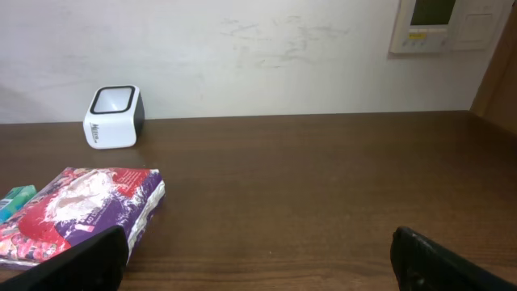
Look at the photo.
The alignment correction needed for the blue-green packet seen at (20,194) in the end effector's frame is 27.6 cm left and 10.8 cm down.
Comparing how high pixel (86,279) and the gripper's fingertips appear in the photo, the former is lower.
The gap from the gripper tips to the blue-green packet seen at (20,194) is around 34.6 cm.
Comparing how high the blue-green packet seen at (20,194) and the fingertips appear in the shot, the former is higher.
